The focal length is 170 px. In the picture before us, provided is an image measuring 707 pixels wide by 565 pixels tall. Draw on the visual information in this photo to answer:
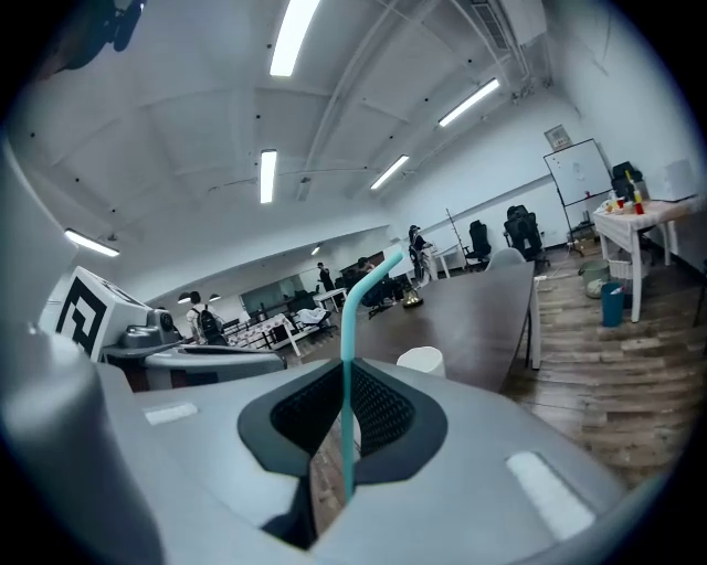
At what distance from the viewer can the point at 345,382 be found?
0.100m

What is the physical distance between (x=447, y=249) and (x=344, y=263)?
3211mm

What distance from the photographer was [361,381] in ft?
0.295

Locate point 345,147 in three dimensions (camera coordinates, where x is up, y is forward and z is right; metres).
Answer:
(2.588, 2.823, -0.144)

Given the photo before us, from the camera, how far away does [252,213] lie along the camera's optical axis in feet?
11.414

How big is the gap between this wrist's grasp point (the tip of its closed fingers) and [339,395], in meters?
0.027

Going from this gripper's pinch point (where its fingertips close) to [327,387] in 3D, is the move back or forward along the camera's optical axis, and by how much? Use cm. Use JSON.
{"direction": "back", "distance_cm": 2.1}

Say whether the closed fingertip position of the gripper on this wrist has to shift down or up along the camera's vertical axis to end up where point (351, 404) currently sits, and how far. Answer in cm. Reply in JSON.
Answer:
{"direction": "down", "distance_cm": 3.4}

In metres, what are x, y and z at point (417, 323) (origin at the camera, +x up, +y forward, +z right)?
(-0.201, 0.676, 0.277)

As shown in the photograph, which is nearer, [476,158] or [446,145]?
[476,158]

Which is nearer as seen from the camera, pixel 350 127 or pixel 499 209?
pixel 350 127

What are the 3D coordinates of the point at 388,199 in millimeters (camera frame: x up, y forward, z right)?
(2510, 5006, 1151)

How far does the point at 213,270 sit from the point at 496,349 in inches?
173.56

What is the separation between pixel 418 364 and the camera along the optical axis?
13.31 inches

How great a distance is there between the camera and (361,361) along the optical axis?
0.322ft

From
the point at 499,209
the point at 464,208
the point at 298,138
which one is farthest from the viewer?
the point at 464,208

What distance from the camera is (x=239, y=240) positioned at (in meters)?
3.343

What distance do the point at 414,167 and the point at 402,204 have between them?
3.735 ft

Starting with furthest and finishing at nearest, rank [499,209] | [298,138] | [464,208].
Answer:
1. [464,208]
2. [499,209]
3. [298,138]

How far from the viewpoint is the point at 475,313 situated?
0.527 m

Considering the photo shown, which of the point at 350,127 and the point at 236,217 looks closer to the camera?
the point at 350,127

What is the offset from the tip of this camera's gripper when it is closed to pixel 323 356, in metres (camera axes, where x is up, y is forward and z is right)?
(-0.312, 0.605, -0.127)

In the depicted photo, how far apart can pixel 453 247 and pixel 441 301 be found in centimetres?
364.7

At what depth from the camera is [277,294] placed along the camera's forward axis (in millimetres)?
4495

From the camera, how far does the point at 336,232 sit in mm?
4511

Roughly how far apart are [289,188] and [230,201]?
141.8 cm

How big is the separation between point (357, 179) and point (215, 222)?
3.666m
